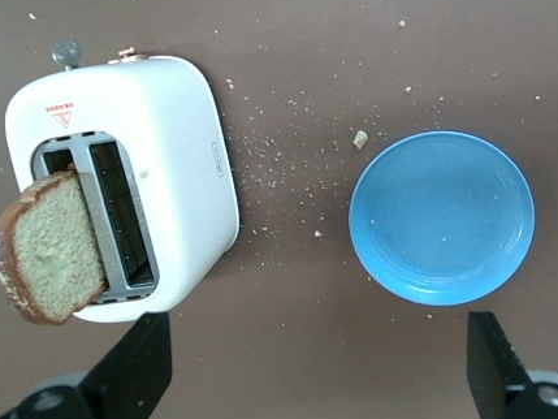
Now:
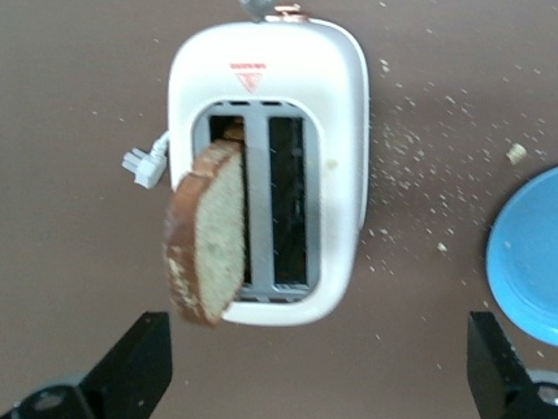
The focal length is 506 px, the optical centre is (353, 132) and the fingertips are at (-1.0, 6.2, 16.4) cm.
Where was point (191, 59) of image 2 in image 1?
[17, 110]
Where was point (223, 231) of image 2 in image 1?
[60, 244]
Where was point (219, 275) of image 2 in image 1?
[59, 281]
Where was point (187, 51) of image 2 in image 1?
[13, 104]
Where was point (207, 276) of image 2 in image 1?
[40, 282]
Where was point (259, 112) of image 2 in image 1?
[81, 143]
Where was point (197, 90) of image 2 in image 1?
[26, 134]
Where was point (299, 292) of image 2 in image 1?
[149, 287]
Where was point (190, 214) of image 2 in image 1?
[8, 233]
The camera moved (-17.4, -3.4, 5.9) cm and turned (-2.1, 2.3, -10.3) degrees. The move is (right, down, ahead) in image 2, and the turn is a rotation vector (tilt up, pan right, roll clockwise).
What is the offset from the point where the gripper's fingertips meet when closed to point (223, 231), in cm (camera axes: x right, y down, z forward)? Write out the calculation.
Match in image 1: (60, 244)
Lens distortion: small
With the camera's turn undone = (60, 244) rotated by (2.1, -2.3, 10.3) degrees = (20, 170)
Disparity in x = 20 − 223 = -203 px
Pixels from centre = 20 − 353 = -333 px
Depth = (focal length × move right − pixels from centre × move ahead) ÷ disparity = (506 × (-17.4) − (-333) × 5.9) ÷ (-203) = (-8804.4 − (-1964.7)) ÷ (-203) = -6839.7 ÷ (-203) = 33.7 cm
Right of the camera = (x − centre x) × depth ÷ focal length = (223 − 353) × 33.7 ÷ 506 = -8.7 cm
Down from the camera = (y − centre y) × depth ÷ focal length = (231 − 132) × 33.7 ÷ 506 = 6.6 cm
Offset = (right, down, depth) − fingertips = (-8.7, 6.6, 33.7) − (-1.0, 6.2, 16.4) = (-7.7, 0.4, 17.3) cm
Between the fingers? no
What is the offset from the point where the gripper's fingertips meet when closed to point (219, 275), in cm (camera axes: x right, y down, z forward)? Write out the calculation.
Match in image 1: (59, 281)
Lens distortion: small
With the camera's turn undone = (59, 281) rotated by (2.1, -2.3, 10.3) degrees = (13, 207)
Disparity in x = 13 − 219 = -206 px
Pixels from centre = 13 − 353 = -340 px
Depth = (focal length × move right − pixels from centre × move ahead) ÷ disparity = (506 × (-17.4) − (-340) × 5.9) ÷ (-206) = (-8804.4 − (-2006)) ÷ (-206) = -6798.4 ÷ (-206) = 33.0 cm
Right of the camera = (x − centre x) × depth ÷ focal length = (219 − 353) × 33.0 ÷ 506 = -8.7 cm
Down from the camera = (y − centre y) × depth ÷ focal length = (275 − 132) × 33.0 ÷ 506 = 9.3 cm
Offset = (right, down, depth) − fingertips = (-8.7, 9.3, 33.0) − (-1.0, 6.2, 16.4) = (-7.7, 3.1, 16.6) cm
Between the fingers? no
